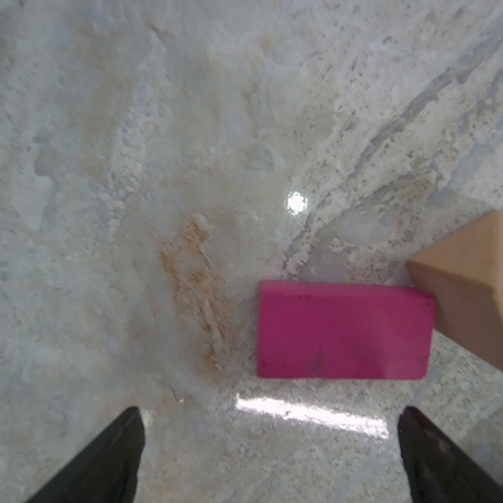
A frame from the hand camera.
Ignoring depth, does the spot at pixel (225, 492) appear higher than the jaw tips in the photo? No.
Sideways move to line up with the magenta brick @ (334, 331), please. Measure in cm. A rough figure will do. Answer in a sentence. The TCP must translate sideways to align with the magenta brick @ (334, 331), by 2 cm to the right.
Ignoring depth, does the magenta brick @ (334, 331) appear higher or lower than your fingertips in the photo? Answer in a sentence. In the photo, the magenta brick @ (334, 331) appears higher than the fingertips.
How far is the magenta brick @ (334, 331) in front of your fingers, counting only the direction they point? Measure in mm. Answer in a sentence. The approach-axis offset between the TCP and the magenta brick @ (334, 331) is 14 mm.
